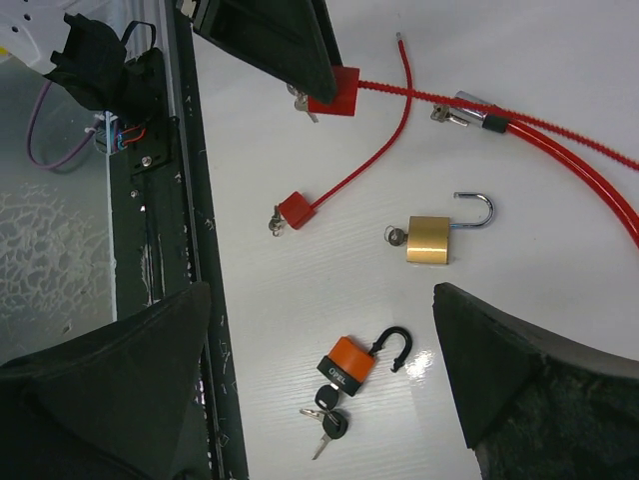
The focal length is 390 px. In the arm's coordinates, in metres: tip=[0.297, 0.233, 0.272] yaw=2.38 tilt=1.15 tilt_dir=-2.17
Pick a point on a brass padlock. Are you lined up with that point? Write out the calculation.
Brass padlock: at (429, 232)
Going straight down, the gripper lands at: (410, 324)
Gap right in the picture ≈ 0.025 m
Gap up in the picture ≈ 0.089 m
Picture right, in the arm's axes = (cos(yaw), sin(yaw)) = (cos(2.38), sin(2.38)) = (-0.724, 0.690)
Picture up, in the arm's axes = (-sin(yaw), cos(yaw)) = (-0.690, -0.724)
Move = gap right * picture right + gap up * picture up = 0.025 * (-0.724, 0.690) + 0.089 * (-0.690, -0.724) = (-0.080, -0.047) m
Goal = tip + move = (0.297, 0.233) + (-0.080, -0.047) = (0.217, 0.186) m
Distance to move = sqrt((-0.080)^2 + (-0.047)^2) = 0.093 m
Lined up (within 0.02 m)? 0.093 >= 0.02, so no
